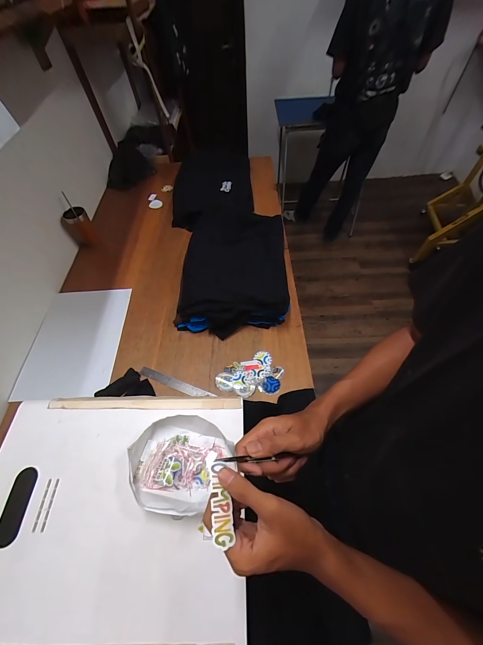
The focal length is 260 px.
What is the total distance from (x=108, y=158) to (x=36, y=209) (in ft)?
2.01

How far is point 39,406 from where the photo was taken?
0.57 meters

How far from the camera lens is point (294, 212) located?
239.4cm

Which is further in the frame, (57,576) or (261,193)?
(261,193)

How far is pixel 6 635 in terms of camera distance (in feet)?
1.25

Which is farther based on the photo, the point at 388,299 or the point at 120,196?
the point at 388,299

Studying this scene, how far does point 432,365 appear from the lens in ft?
0.97

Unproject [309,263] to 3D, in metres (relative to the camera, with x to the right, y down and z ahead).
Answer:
(0.543, -0.467, 2.097)

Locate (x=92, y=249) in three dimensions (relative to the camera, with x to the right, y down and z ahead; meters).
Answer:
(-0.624, -0.302, 1.096)

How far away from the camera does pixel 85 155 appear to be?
1.24 meters

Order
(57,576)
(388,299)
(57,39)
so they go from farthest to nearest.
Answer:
(388,299)
(57,39)
(57,576)

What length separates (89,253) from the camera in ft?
3.57

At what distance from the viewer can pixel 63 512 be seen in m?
0.47

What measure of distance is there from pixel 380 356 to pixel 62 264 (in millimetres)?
1136

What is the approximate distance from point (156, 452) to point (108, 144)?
5.268 feet

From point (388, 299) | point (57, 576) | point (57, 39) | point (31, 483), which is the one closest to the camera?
point (57, 576)

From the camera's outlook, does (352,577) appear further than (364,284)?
No

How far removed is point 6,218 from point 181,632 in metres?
1.22

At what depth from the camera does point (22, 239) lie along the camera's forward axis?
0.94 meters

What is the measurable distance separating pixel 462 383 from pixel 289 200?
7.861 ft

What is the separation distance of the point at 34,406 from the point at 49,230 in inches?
28.50

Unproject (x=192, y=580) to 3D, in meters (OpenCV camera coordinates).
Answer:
(-0.081, 0.430, 0.417)

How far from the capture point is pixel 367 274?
6.792ft
